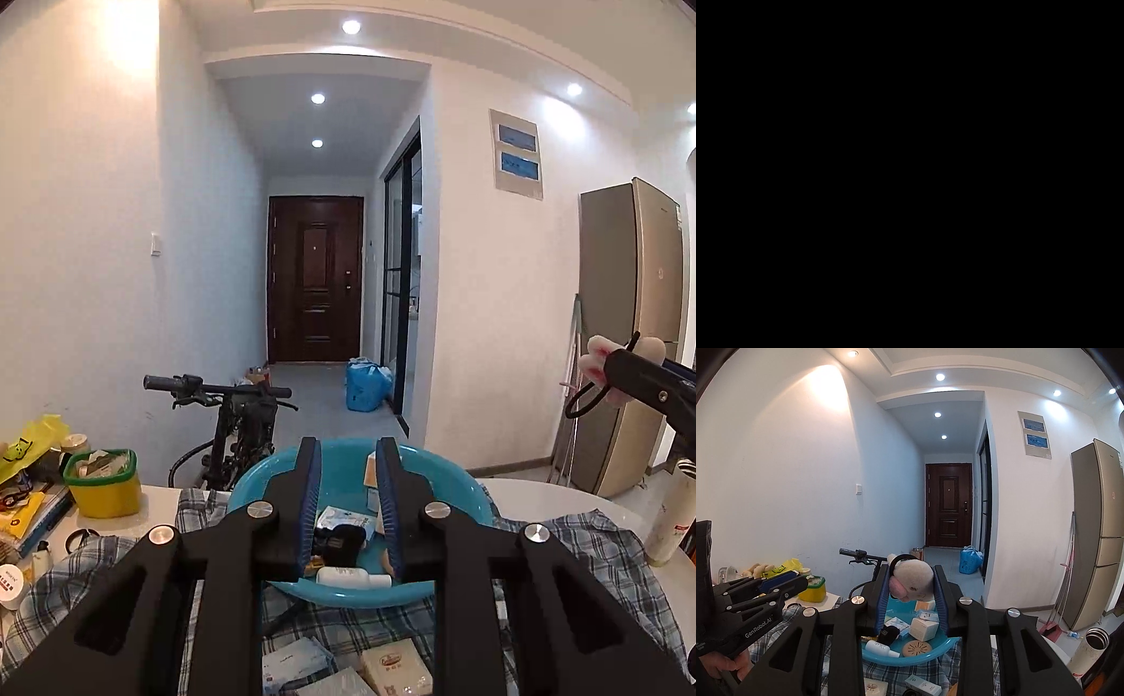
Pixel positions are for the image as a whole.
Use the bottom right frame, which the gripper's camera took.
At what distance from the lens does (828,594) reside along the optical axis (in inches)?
25.20

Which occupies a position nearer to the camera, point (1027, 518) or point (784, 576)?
point (784, 576)

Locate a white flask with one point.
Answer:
[1089,650]

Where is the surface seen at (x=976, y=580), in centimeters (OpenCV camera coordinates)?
(102.9, 81.7, 227.6)

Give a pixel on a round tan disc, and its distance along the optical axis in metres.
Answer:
(916, 647), 0.358 metres

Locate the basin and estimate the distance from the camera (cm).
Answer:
[936,650], 27.0 cm

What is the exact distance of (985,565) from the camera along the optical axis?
2.358 metres

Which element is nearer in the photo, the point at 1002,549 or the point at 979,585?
the point at 1002,549

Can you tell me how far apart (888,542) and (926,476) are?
8.375 ft

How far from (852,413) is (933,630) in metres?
1.631

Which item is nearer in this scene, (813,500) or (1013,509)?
(813,500)

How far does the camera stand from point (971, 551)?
2.575 m

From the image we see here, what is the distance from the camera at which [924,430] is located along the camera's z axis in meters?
2.587

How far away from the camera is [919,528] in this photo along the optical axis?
3.658 m

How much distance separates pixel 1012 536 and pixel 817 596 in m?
1.536

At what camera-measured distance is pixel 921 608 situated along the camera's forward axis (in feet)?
1.554

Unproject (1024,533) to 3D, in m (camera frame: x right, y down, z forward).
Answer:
(1.080, 0.062, 1.257)

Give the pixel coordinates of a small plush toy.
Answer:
[912,583]

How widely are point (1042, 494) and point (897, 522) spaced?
191.1cm

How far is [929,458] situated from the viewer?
4004mm

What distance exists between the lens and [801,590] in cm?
15.0
